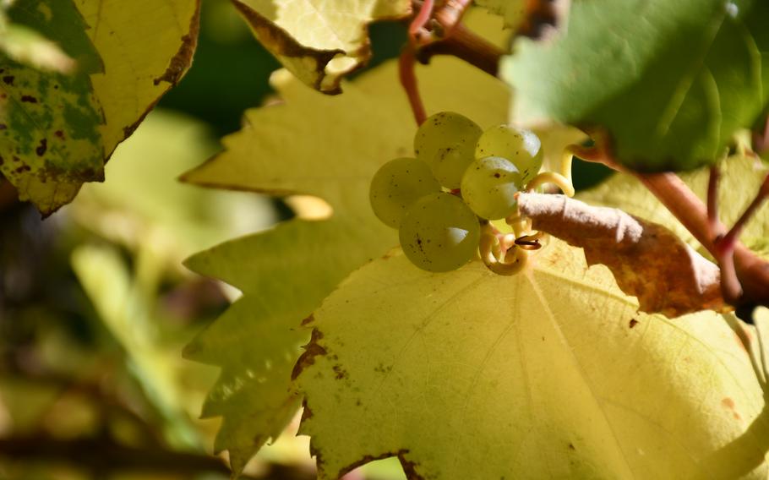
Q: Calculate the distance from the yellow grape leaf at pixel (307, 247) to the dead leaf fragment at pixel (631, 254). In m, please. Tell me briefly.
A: They're about 0.079 m apart.
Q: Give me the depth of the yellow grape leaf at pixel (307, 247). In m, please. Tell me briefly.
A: That's 0.277 m.
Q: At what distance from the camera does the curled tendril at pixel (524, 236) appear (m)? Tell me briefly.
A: 0.225 m from the camera.
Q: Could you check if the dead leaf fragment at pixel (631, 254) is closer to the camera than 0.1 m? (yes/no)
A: no
